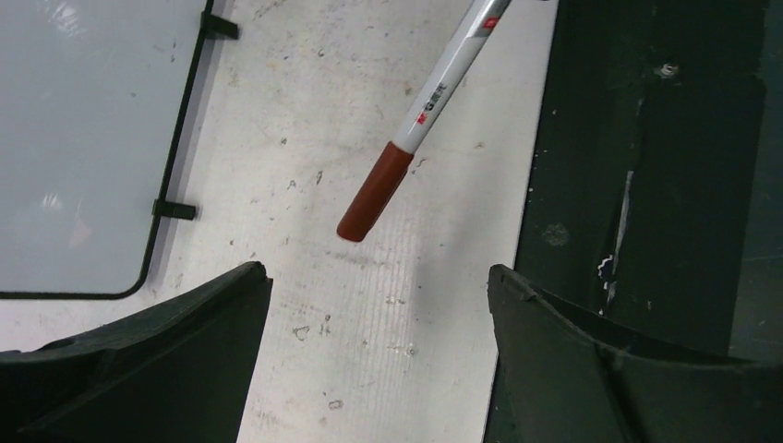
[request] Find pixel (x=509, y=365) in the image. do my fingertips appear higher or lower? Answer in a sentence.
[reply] In the image, the fingertips appear higher than pixel (x=509, y=365).
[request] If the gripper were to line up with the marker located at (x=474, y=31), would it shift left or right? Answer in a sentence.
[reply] In this image, the marker located at (x=474, y=31) sits on the gripper's right.
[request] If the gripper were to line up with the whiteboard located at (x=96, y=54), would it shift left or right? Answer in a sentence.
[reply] In this image, the whiteboard located at (x=96, y=54) sits on the gripper's left.
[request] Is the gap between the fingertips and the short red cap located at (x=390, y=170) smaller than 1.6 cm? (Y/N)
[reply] N
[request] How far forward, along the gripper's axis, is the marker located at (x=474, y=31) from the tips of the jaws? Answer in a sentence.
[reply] In the pointing direction, the distance still to close between the jaws and the marker located at (x=474, y=31) is 4.5 cm.
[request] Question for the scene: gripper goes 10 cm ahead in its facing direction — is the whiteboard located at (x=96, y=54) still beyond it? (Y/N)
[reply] Y
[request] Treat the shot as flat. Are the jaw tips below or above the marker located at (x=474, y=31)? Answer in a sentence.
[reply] The jaw tips appear below the marker located at (x=474, y=31) in the shot.
